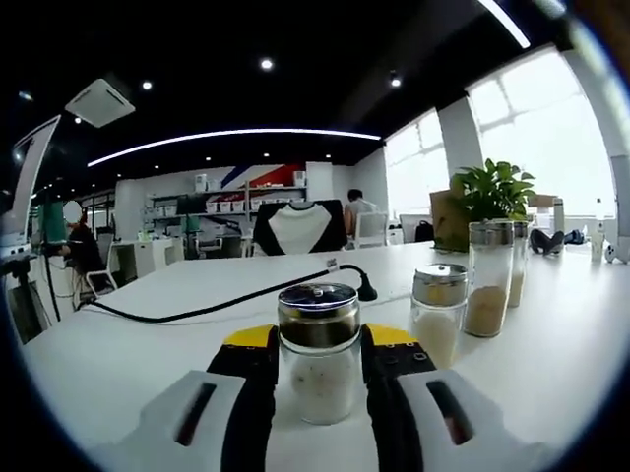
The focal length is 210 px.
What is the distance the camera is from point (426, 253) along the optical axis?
28.63 inches

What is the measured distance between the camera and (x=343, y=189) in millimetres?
5250

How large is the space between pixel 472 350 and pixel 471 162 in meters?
2.736

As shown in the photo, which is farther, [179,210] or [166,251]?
[179,210]

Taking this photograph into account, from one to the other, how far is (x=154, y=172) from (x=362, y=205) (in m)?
5.206

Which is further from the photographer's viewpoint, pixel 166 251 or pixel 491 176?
pixel 166 251

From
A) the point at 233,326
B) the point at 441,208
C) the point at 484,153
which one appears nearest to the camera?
the point at 233,326

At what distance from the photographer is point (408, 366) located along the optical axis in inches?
2.54

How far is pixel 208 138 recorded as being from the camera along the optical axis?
3.585m

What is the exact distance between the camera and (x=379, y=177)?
4.283 m

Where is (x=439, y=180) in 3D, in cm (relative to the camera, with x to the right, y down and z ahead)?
(176.8, -83.0, 268.3)

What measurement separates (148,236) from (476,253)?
384.4 cm

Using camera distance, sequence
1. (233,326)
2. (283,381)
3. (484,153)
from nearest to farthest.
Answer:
(283,381) → (233,326) → (484,153)

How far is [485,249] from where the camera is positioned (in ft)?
0.503

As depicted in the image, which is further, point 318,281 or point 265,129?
point 265,129

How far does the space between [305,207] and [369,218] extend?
1438mm

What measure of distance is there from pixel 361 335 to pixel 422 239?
4.950 ft

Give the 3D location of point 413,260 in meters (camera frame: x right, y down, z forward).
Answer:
(0.295, 0.079, 0.617)

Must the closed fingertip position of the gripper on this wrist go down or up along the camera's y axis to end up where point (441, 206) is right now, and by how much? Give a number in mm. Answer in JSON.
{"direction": "up", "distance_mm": 170}

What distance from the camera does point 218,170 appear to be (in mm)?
4635

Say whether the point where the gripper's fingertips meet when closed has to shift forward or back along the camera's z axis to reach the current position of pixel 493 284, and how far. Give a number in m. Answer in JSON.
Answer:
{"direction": "forward", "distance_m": 0.024}

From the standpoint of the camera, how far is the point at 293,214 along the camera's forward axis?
1046mm

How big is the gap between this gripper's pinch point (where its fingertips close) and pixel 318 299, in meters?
0.029

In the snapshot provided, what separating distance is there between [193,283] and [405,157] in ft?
12.639

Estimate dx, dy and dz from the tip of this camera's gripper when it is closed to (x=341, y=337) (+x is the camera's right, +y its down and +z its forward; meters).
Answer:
(0.012, -0.001, -0.033)

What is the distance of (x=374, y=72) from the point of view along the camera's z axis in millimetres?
2095

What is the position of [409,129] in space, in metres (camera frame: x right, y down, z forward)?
(1.595, -1.929, 3.160)
